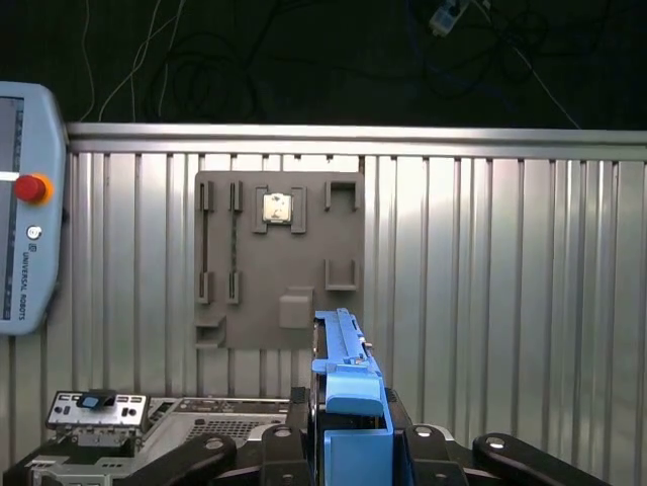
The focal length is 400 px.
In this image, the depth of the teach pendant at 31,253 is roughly 46 cm.
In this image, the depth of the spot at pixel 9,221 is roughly 46 cm.
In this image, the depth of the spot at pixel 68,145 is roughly 49 cm.
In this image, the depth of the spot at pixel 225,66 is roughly 131 cm.
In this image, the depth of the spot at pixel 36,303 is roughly 46 cm.
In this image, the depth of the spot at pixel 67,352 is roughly 50 cm.
